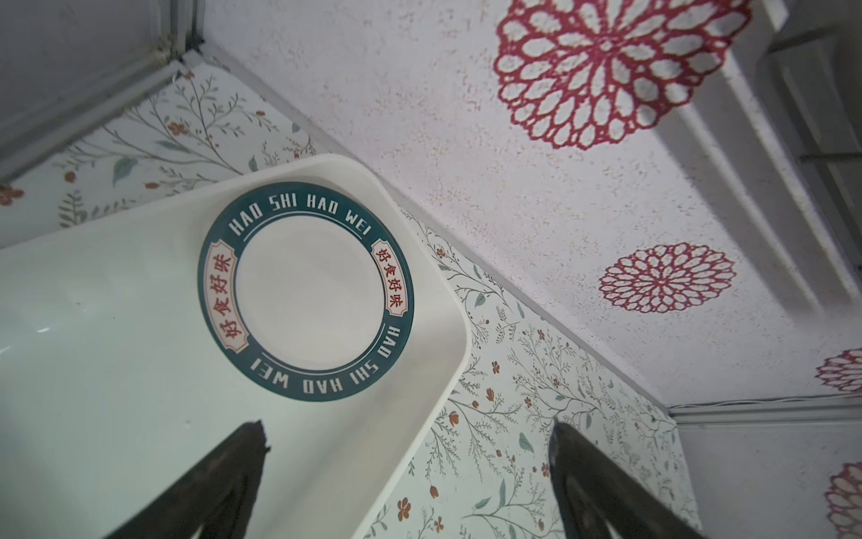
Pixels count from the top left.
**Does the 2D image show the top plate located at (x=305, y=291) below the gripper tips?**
Nope.

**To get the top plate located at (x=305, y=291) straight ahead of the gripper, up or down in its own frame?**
down

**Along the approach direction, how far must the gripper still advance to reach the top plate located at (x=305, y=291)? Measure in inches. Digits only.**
6.6

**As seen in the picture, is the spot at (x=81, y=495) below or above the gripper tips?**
Below.

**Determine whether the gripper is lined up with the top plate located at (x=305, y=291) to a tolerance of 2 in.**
Nope.

